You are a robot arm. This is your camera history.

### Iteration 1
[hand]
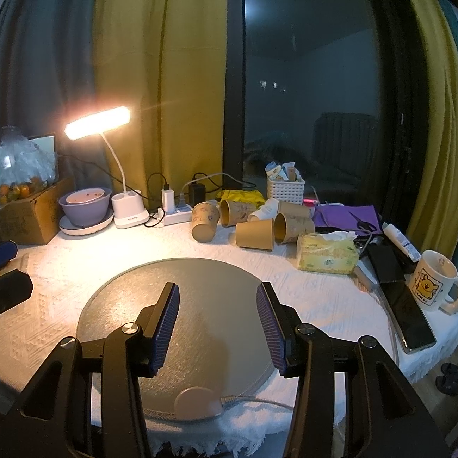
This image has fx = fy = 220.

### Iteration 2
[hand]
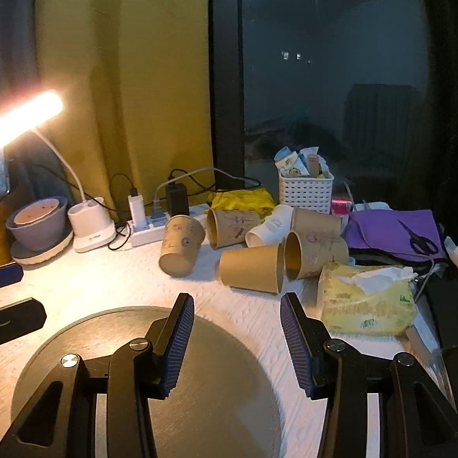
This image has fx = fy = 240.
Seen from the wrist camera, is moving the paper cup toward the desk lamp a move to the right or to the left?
left
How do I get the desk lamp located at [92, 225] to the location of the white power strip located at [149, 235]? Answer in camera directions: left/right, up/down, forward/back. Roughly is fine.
14 centimetres right / 2 centimetres down / 0 centimetres back
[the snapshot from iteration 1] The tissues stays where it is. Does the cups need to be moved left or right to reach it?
right
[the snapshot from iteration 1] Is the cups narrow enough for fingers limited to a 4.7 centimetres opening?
nope
